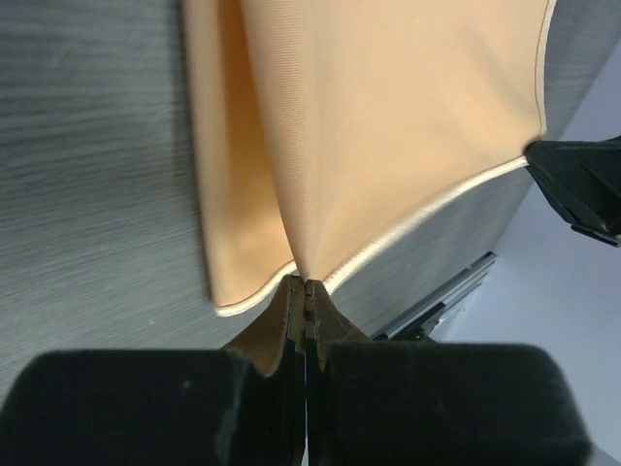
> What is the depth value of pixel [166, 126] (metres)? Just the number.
0.13
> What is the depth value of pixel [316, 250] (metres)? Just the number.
0.15
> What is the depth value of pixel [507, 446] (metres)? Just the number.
0.03
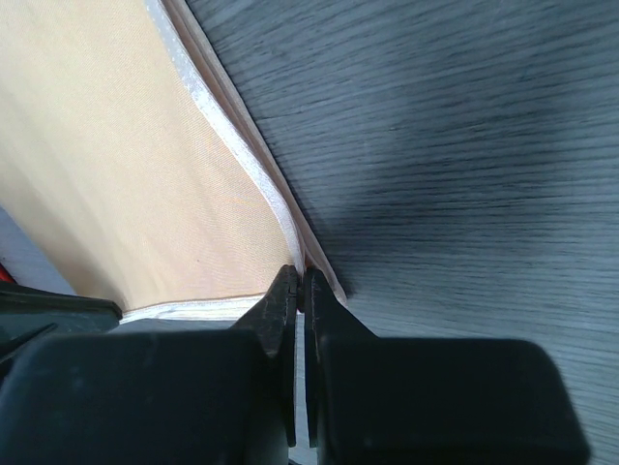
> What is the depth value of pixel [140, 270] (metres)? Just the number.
0.24
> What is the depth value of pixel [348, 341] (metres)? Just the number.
0.03
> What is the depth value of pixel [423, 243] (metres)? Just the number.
0.12
